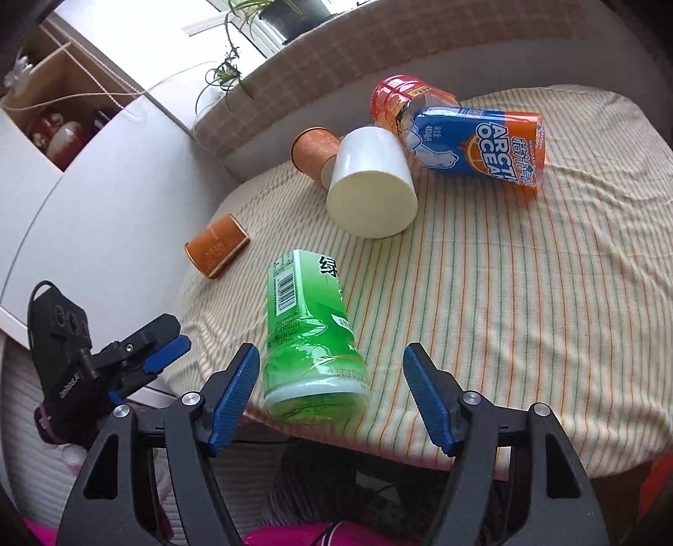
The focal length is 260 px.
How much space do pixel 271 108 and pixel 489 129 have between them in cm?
47.4

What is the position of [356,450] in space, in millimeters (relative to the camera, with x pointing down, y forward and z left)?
(122, 155, -17)

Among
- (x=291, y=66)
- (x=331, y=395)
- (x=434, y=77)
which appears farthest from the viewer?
(x=291, y=66)

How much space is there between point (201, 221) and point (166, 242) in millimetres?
113

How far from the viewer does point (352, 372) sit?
13.5 cm

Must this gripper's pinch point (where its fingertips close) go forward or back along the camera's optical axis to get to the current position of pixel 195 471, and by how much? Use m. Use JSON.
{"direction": "back", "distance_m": 0.087}

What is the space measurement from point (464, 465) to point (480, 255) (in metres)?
0.157

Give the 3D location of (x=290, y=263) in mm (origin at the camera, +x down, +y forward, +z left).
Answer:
(-11, 188, 31)

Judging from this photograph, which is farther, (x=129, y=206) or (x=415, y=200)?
(x=129, y=206)

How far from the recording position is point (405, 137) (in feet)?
0.679

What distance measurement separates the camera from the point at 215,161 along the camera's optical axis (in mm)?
624

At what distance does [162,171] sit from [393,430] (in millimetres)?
685

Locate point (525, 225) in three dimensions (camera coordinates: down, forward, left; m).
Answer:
(-0.040, 0.152, -0.145)

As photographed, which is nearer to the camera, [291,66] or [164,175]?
[291,66]

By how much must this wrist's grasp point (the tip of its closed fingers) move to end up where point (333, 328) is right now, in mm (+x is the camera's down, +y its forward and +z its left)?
(-7, 24, 0)

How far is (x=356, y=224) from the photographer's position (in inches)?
8.53

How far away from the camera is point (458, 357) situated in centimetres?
14.3

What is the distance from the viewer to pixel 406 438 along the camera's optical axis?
0.131m

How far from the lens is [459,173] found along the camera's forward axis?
197 millimetres

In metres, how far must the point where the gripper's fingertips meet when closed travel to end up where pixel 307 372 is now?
0.019

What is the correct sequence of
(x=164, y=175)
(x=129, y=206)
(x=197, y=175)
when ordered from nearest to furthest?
(x=129, y=206) < (x=164, y=175) < (x=197, y=175)

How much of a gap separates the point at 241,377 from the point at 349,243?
18.1cm

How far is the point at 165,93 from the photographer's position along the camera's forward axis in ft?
1.499

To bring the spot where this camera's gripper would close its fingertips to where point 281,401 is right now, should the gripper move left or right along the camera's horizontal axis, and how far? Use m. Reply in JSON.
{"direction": "left", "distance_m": 0.028}

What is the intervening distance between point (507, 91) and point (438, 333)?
34.0cm

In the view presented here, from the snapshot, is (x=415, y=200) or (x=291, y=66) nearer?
(x=415, y=200)

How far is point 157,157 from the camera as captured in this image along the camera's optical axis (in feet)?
1.592
